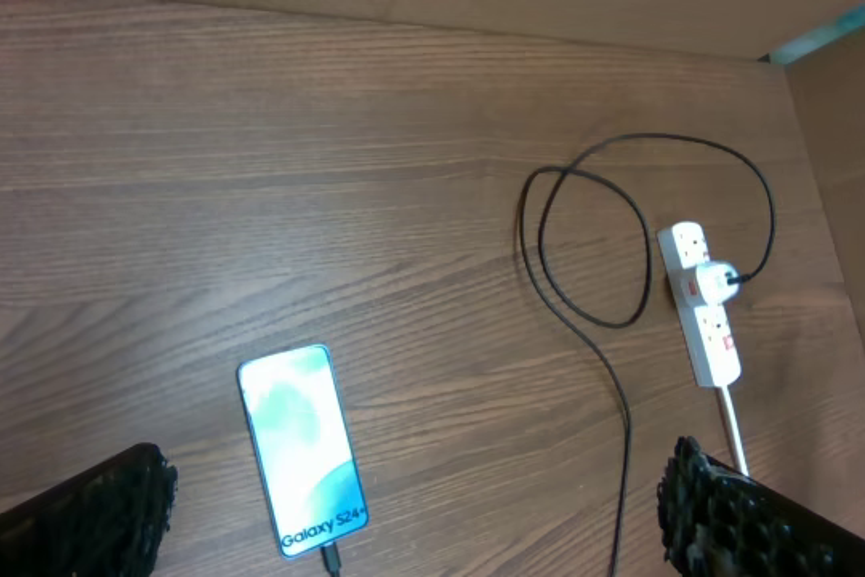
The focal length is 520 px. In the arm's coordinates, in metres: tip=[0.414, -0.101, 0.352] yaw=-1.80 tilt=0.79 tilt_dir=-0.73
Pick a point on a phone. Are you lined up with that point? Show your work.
Phone: pixel (285, 382)
Spot straight below the gripper: (221, 419)
Gap right in the image ≈ 0.047 m
Gap up in the image ≈ 0.029 m
Image right, in the arm's axes = (cos(yaw), sin(yaw)) = (cos(-1.80), sin(-1.80)) = (-0.227, -0.974)
Image up, in the arm's axes = (-sin(yaw), cos(yaw)) = (0.974, -0.227)
Move = gap right × image right + gap up × image up = 0.047 × (-0.227, -0.974) + 0.029 × (0.974, -0.227) = (0.018, -0.052) m
Goal = tip + move = (0.414, -0.101) + (0.018, -0.052) = (0.432, -0.153) m
Length of the move = √(0.018² + (-0.052)²) = 0.055 m
Lined up (within 0.02 m)? 0.055 ≥ 0.02, so no
